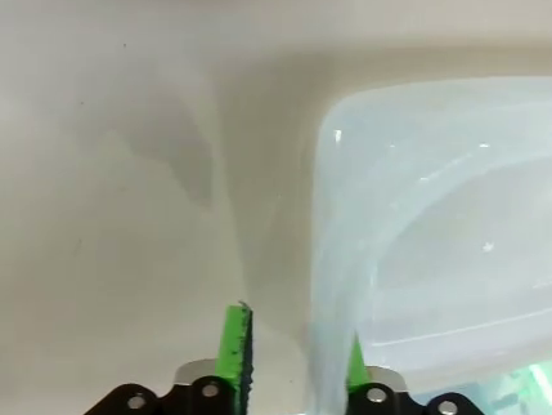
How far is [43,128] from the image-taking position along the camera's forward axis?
0.16 m

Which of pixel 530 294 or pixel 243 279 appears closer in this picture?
pixel 243 279

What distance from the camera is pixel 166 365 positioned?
22.5cm

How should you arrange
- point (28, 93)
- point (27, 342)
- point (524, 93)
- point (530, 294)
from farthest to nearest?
point (530, 294), point (27, 342), point (524, 93), point (28, 93)

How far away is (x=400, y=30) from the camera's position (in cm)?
16.3

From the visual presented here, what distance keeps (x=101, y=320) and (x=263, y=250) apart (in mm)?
85

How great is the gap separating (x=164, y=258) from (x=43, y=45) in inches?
3.93

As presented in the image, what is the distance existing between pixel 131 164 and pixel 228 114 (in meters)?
0.04

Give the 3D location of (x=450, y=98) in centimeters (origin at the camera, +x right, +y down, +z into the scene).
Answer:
(7.1, -4.4, 17.7)

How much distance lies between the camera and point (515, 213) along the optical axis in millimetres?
209

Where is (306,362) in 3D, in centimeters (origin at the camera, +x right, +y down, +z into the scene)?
(1.6, 8.0, 23.3)

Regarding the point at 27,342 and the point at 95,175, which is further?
the point at 27,342

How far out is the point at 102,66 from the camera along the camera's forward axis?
6.02 inches

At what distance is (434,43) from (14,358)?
0.816 ft

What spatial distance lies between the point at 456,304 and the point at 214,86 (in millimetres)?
166

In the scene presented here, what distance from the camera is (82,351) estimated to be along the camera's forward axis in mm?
214

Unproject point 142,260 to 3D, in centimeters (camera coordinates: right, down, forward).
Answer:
(-5.7, 2.3, 19.4)

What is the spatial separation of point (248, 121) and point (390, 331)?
13.6 cm

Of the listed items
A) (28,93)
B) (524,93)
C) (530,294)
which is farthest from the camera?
(530,294)

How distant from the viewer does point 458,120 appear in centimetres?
17.9

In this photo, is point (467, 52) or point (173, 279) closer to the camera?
point (467, 52)

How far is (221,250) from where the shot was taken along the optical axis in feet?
0.65

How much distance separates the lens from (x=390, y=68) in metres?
0.17
